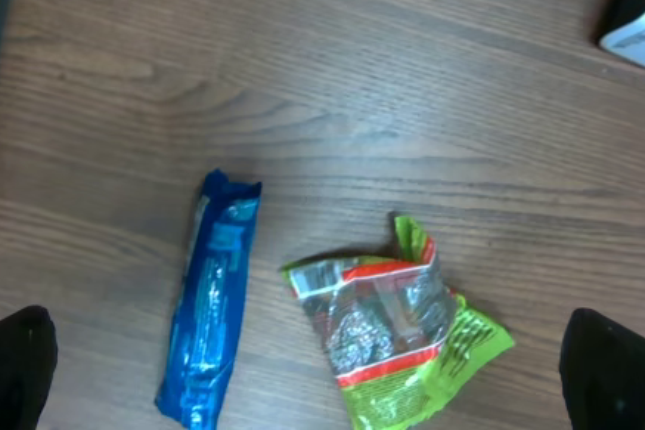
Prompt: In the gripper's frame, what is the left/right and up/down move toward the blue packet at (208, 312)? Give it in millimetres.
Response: 62 mm left, then 160 mm down

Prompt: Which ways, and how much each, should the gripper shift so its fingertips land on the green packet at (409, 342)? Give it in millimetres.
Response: 75 mm right, then 183 mm down, then 172 mm forward

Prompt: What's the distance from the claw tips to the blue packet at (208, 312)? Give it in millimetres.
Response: 246 mm

